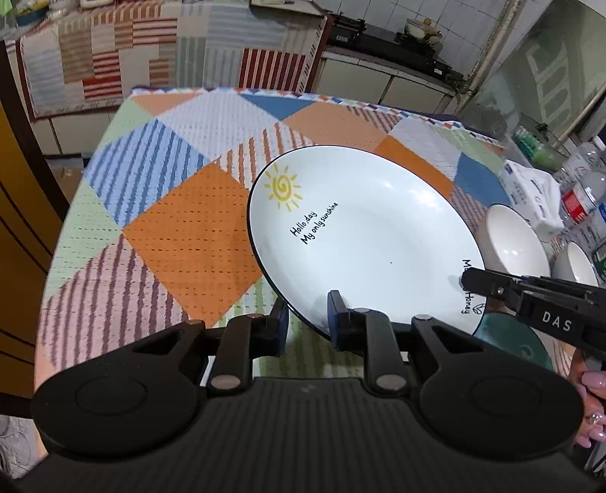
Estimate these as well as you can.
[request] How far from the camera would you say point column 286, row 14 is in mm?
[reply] 796
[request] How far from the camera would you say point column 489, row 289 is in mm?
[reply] 172
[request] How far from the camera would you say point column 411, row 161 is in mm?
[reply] 375
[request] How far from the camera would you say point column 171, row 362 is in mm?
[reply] 63
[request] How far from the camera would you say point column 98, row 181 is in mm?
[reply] 233
